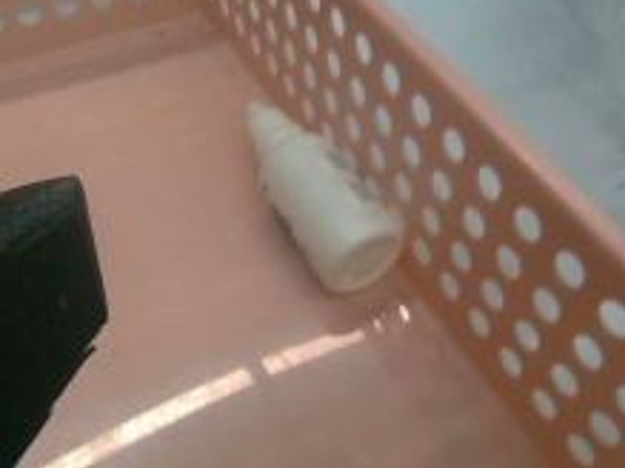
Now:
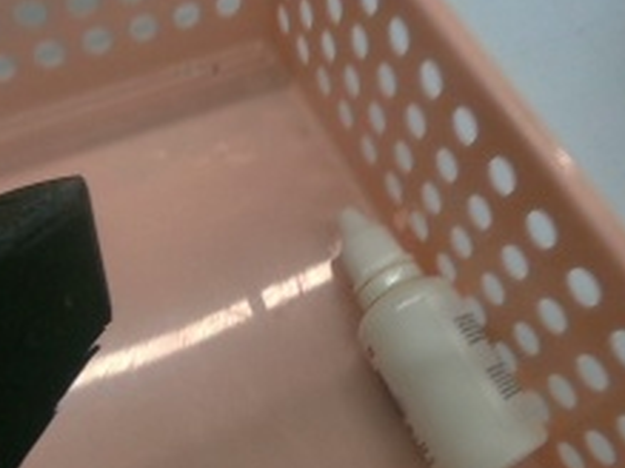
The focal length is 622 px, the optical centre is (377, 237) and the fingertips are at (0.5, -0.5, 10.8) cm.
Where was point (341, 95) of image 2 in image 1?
[267, 48]
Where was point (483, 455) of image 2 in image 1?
[344, 234]
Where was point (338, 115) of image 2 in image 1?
[266, 66]
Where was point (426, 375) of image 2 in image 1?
[299, 185]
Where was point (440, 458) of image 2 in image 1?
[312, 245]
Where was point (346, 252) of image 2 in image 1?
[249, 129]
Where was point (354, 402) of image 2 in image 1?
[261, 242]
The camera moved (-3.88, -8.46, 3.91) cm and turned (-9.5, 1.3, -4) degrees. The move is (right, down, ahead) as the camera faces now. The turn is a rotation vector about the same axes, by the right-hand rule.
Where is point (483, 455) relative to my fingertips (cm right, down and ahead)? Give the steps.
In image 1: (344, 234)
Lens distortion: small
With the camera's turn undone = (344, 234) rotated by (9.5, -1.3, 4) degrees = (333, 127)
Disparity in y = 127 − 455 = -328 px
Pixels from centre = 127 − 237 = -110 px
Depth = (focal length × move down − pixels from centre × move ahead) ÷ disparity = (622 × (-8.46) − (-110) × 3.91) ÷ (-328) = (-5262.12 − (-430.1)) ÷ (-328) = -4832.02 ÷ (-328) = 14.7 cm
Right of the camera = (x − centre x) × depth ÷ focal length = (483 − 377) × 14.7 ÷ 622 = 2.5 cm
Down from the camera = (y − centre y) × depth ÷ focal length = (455 − 237) × 14.7 ÷ 622 = 5.2 cm
From the fingertips = (right, down, depth) − fingertips = (2.5, 5.2, 14.7) − (0.5, -0.5, 10.8) = (2.0, 5.7, 3.9) cm
Would closing now pinch that exact spot? no
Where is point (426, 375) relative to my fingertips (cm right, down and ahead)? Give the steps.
In image 1: (299, 185)
Lens distortion: small
With the camera's turn undone = (299, 185) rotated by (9.5, -1.3, 4) degrees = (290, 72)
Disparity in y = 72 − 375 = -303 px
Pixels from centre = 72 − 237 = -165 px
Depth = (focal length × move down − pixels from centre × move ahead) ÷ disparity = (622 × (-8.46) − (-165) × 3.91) ÷ (-303) = (-5262.12 − (-645.15)) ÷ (-303) = -4616.97 ÷ (-303) = 15.2 cm
Right of the camera = (x − centre x) × depth ÷ focal length = (426 − 377) × 15.2 ÷ 622 = 1.2 cm
Down from the camera = (y − centre y) × depth ÷ focal length = (375 − 237) × 15.2 ÷ 622 = 3.4 cm
From the fingertips = (right, down, depth) − fingertips = (1.2, 3.4, 15.2) − (0.5, -0.5, 10.8) = (0.7, 3.9, 4.4) cm
Would closing now pinch that exact spot? no
